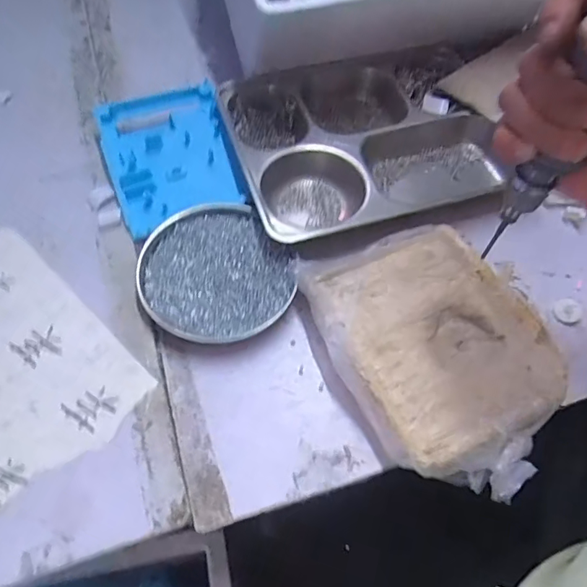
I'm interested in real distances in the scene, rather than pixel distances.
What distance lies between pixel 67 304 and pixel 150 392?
0.111 m

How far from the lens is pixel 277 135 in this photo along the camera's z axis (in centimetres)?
52.2

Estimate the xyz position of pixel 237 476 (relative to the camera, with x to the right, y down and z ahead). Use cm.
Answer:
(-4.1, 13.5, 36.0)

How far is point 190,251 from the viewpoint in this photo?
445 millimetres

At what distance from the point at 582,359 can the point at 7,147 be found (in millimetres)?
587

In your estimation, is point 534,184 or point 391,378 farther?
point 391,378

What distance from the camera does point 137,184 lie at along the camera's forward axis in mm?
478

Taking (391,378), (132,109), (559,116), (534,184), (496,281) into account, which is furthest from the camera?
(132,109)

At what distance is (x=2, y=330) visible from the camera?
400mm

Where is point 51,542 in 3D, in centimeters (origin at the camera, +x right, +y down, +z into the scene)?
(-16.4, 16.8, 33.0)

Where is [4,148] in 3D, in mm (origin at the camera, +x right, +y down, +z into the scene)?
(-297, -148, 501)

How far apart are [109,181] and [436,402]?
36.4cm

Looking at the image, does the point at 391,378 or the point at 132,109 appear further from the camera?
the point at 132,109

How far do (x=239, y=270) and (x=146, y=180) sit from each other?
0.457 ft

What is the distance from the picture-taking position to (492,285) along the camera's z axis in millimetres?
412

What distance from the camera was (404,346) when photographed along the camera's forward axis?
15.27 inches

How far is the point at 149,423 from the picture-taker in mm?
371

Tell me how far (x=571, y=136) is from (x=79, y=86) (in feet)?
1.723

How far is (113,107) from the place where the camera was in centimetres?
50.8

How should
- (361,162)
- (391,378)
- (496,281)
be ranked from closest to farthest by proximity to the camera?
(391,378) → (496,281) → (361,162)

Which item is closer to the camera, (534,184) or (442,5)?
(534,184)

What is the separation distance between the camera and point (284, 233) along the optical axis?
428 mm

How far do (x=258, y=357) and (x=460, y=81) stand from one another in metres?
0.376
